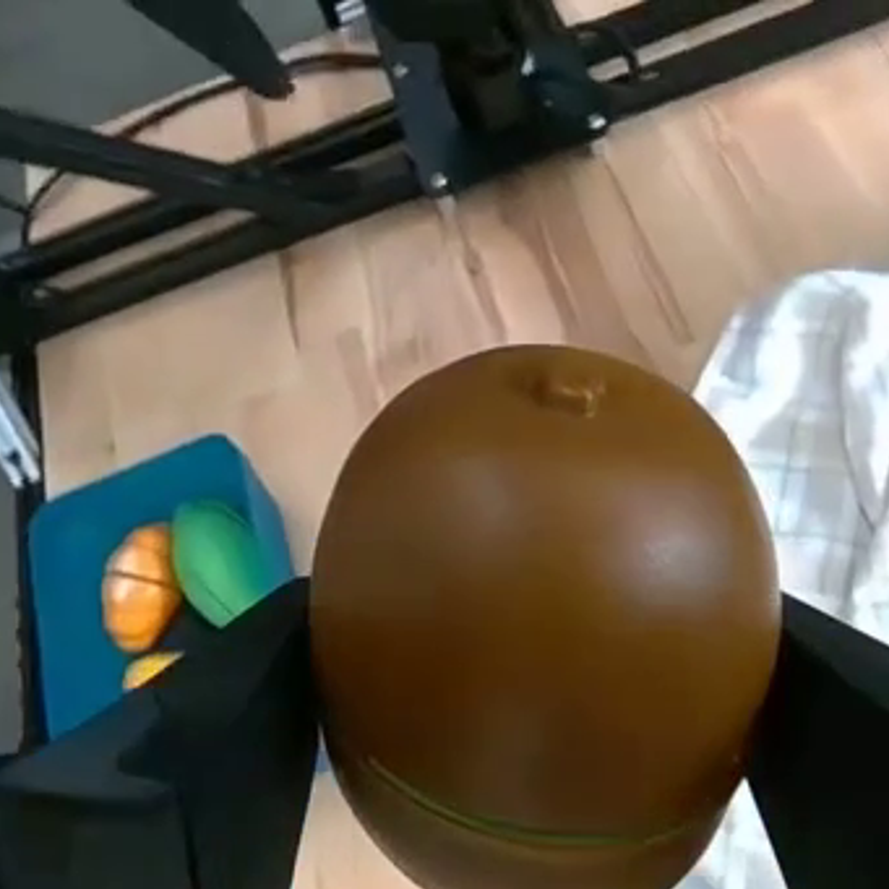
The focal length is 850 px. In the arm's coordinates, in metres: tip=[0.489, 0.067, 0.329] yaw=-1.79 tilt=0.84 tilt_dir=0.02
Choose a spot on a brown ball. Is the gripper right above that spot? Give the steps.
Brown ball: at (546, 626)
Where the gripper would land: (532, 613)
Error right in the image ≈ 0.007 m
Error up in the image ≈ -0.011 m
Image right, in the arm's axes = (cos(yaw), sin(yaw)) = (cos(-1.79), sin(-1.79)) = (-0.217, -0.976)
Image up, in the arm's axes = (-sin(yaw), cos(yaw)) = (0.976, -0.217)
Move = error right × image right + error up × image up = 0.007 × (-0.217, -0.976) + (-0.011) × (0.976, -0.217) = (-0.012, -0.004) m
Goal = tip + move = (0.489, 0.067) + (-0.012, -0.004) = (0.477, 0.063) m
Distance to move = √((-0.012)² + (-0.004)²) = 0.013 m
Lined up (within 0.02 m)? 0.013 < 0.02, so yes
